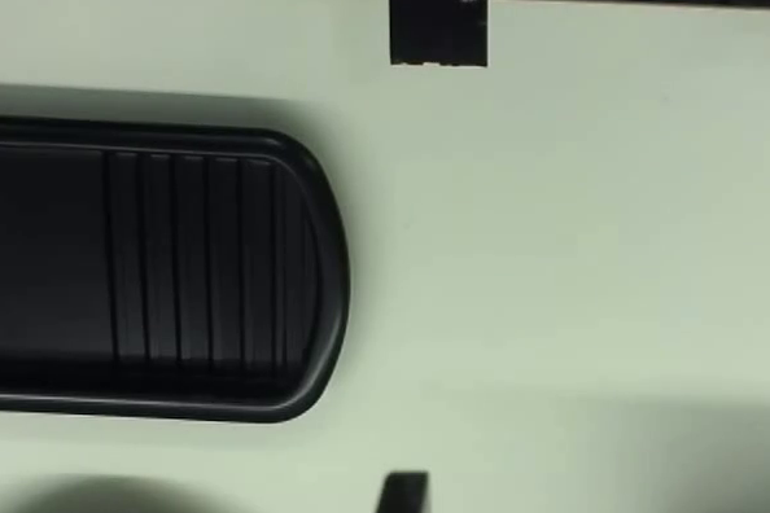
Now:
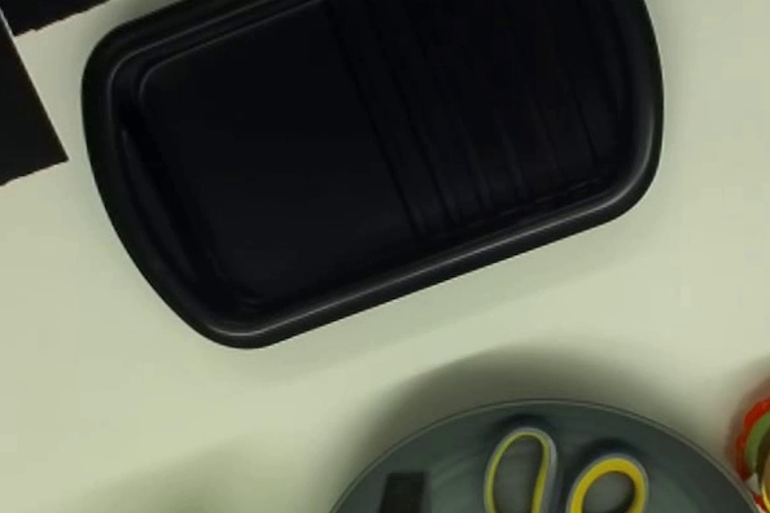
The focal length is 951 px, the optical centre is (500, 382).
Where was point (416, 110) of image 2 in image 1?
[150, 270]
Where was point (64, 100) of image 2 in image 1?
out of view
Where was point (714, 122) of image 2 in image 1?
[388, 375]
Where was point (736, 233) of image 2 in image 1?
[378, 466]
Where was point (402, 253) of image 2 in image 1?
[95, 376]
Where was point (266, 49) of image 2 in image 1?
[40, 172]
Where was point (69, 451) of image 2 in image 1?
out of view
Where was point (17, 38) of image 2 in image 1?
out of view
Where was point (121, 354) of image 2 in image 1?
out of view
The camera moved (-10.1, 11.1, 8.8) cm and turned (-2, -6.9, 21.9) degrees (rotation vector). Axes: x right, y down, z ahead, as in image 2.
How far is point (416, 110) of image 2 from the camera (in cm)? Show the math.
In image 1: (150, 270)
Lens distortion: small
With the camera's turn undone = (150, 270) rotated by (2, 6.9, -21.9) degrees = (250, 355)
Shift in y = 355 - 110 = 245 px
Pixels from centre = 355 - 382 = -27 px
Depth = (focal length * move down - pixels from centre * move ahead) / shift = (951 * 11.1 - (-27) * 8.8) / 245 = (10556.1 - (-237.6)) / 245 = 10793.7 / 245 = 44.1 cm
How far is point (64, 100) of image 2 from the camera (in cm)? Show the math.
In image 1: out of view, so can't triangulate
Depth ≈ 44.7 cm
